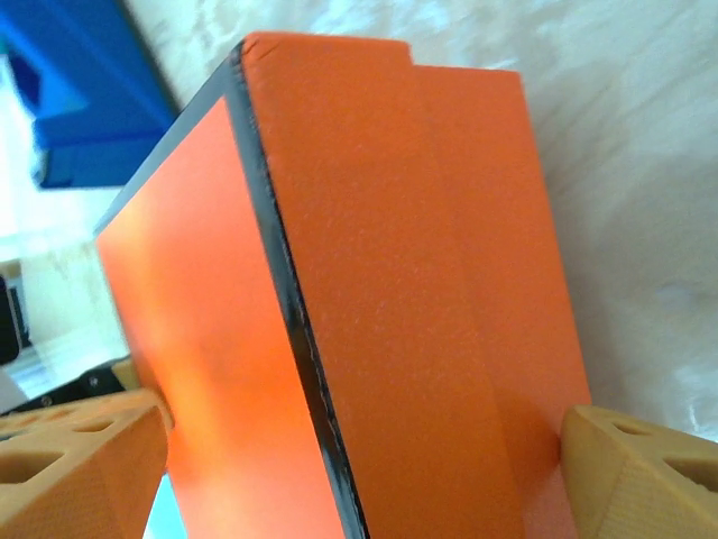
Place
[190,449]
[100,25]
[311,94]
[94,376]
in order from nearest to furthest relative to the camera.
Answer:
[311,94]
[190,449]
[94,376]
[100,25]

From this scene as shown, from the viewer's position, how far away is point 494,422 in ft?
0.273

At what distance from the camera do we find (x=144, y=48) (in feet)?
0.776

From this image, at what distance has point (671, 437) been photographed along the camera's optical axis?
0.248 ft

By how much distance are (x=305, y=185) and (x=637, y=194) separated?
0.086m

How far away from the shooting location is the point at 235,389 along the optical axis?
9.5cm

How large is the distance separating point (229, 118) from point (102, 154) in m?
0.187

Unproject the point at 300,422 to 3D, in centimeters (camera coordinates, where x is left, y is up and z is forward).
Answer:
(1.0, -2.6, 7.5)

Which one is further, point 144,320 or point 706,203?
point 144,320

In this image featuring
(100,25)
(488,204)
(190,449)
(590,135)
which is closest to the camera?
(488,204)

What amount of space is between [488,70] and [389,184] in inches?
1.54

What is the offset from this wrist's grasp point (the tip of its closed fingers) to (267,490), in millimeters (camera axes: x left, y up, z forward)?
(20, -15, 2)

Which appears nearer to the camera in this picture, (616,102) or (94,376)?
(616,102)

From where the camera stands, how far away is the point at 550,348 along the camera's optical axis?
96 millimetres

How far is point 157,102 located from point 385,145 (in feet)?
0.655

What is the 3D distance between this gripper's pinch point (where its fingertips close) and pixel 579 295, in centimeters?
7.3

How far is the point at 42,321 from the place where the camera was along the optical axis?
29.32 inches

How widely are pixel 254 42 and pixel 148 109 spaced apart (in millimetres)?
193

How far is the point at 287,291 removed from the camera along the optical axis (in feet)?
0.217

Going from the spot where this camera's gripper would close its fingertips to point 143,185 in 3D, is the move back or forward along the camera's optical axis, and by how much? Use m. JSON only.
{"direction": "forward", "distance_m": 0.018}

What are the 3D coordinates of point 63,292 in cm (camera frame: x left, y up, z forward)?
(38.0, -3.3, 56.8)

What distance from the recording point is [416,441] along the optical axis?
73 millimetres

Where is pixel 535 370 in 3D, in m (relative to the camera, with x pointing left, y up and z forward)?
(-0.038, -0.022, 0.093)

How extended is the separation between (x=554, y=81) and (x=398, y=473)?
10.0 cm

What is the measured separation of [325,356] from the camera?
0.066m

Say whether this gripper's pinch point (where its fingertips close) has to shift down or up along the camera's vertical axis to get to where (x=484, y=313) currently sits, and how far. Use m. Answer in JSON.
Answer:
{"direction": "up", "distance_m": 0.025}

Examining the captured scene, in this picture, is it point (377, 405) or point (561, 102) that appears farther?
point (561, 102)
